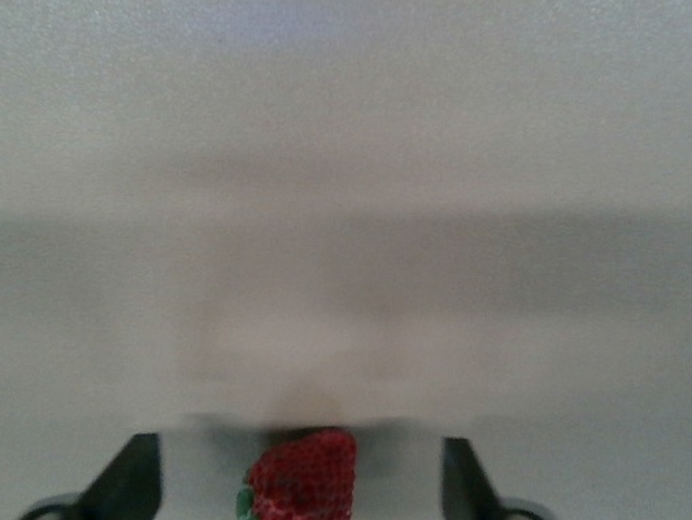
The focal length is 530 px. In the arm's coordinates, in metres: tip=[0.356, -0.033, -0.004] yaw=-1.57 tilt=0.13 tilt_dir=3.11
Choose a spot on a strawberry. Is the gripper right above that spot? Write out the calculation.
Strawberry: at (296, 497)
Going straight down, the gripper lands at: (305, 453)
Gap right in the image ≈ -0.001 m
Gap up in the image ≈ -0.003 m
Image right, in the arm's axes = (cos(yaw), sin(yaw)) = (cos(-1.57), sin(-1.57)) = (0.001, -1.000)
Image up, in the arm's axes = (-sin(yaw), cos(yaw)) = (1.000, 0.001)
Move = gap right × image right + gap up × image up = -0.001 × (0.001, -1.000) + (-0.003) × (1.000, 0.001) = (-0.003, 0.001) m
New position = tip + move = (0.356, -0.033) + (-0.003, 0.001) = (0.353, -0.032) m
Distance to move = √((-0.003)² + 0.001²) = 0.003 m
Lined up (within 0.02 m)? 0.003 < 0.02, so yes
